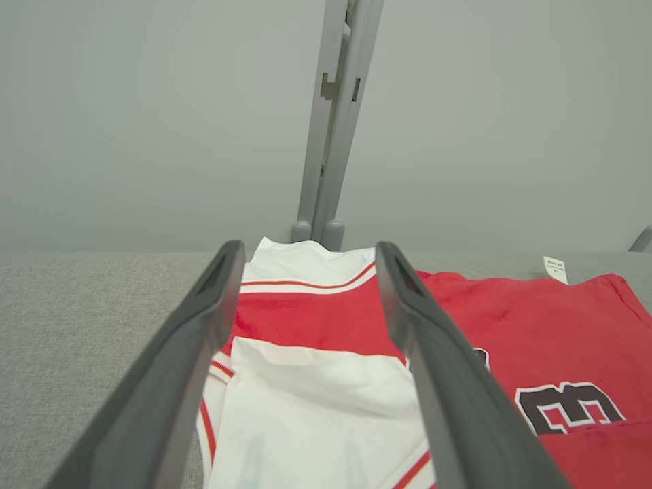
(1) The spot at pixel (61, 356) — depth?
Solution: 19.6 cm.
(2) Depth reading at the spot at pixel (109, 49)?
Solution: 39.2 cm.
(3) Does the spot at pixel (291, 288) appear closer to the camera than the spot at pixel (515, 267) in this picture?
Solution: Yes.
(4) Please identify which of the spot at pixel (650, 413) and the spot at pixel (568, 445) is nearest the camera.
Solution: The spot at pixel (568, 445).
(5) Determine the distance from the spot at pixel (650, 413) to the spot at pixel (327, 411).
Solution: 23.4 cm.
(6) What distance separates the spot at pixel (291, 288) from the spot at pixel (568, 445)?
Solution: 20.5 cm.
